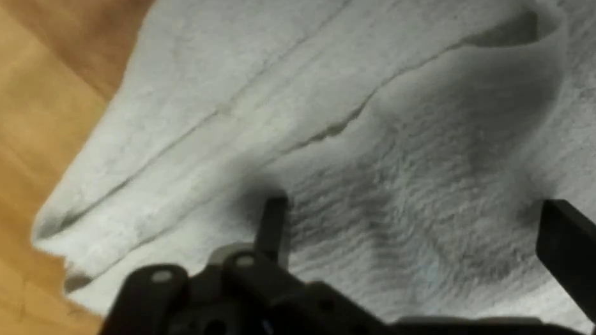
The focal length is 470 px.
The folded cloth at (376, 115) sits 6 inches from the camera.
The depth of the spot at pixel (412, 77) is 6 inches.
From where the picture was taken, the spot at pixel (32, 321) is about 8 inches away.
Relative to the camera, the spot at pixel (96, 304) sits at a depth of 7 inches.
